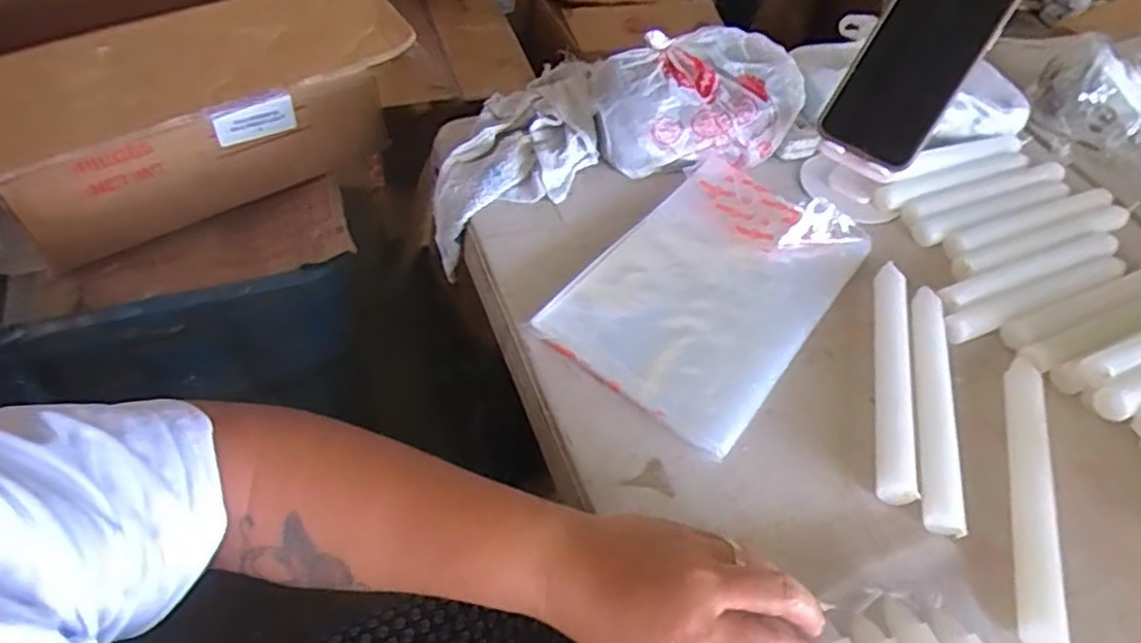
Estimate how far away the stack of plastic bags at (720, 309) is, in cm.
51.5
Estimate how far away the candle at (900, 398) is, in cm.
48.0
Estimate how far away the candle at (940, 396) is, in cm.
46.6
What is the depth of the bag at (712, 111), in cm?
60.3
